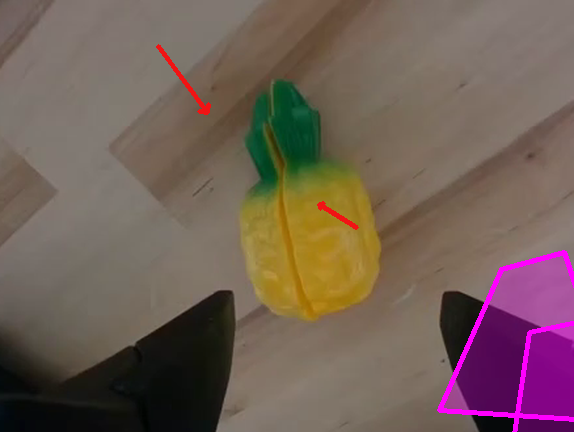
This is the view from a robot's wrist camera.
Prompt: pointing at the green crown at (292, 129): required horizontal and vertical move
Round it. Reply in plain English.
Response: 0.01 m left and 0.04 m up, then it's aligned.

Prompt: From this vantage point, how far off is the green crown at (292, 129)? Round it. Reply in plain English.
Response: Close to 0.13 m.

